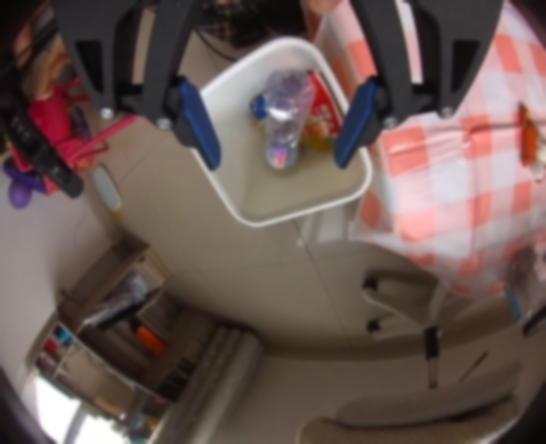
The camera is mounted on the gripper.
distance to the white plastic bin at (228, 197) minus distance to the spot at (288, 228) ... -33.6cm
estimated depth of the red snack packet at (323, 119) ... 36.9cm
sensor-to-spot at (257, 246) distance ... 74.7cm
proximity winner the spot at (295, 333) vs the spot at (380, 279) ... the spot at (380, 279)
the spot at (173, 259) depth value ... 101.0cm
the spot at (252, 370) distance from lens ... 102.1cm
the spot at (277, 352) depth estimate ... 117.1cm
